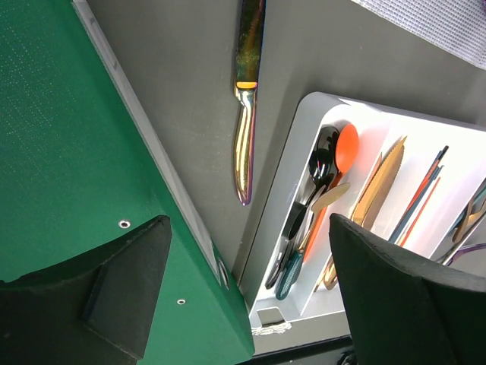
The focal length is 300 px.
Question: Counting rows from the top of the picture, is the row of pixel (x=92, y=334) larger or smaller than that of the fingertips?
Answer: Larger.

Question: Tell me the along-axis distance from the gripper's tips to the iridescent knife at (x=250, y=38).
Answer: Approximately 126 mm.

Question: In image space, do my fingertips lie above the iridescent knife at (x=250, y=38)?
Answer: No.

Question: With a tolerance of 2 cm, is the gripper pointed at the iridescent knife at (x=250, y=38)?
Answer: no

